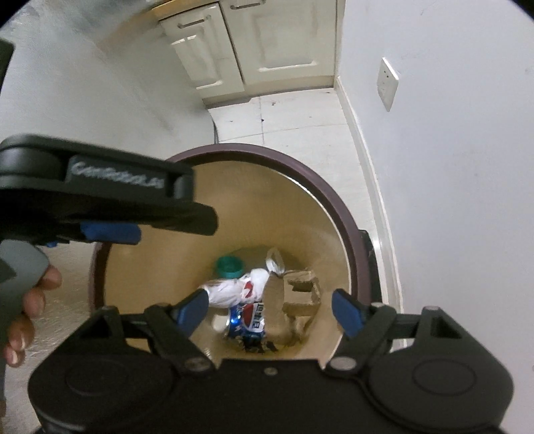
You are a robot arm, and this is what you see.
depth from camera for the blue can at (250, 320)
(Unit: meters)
~0.370 meters.

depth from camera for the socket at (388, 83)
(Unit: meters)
~0.439 meters.

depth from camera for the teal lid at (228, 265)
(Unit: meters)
~0.393 meters.

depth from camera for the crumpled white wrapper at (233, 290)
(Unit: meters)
~0.386 meters.

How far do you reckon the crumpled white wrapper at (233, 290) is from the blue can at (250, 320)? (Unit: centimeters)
~5.5 centimeters.

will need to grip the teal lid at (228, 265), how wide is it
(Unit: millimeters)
~49 millimeters.

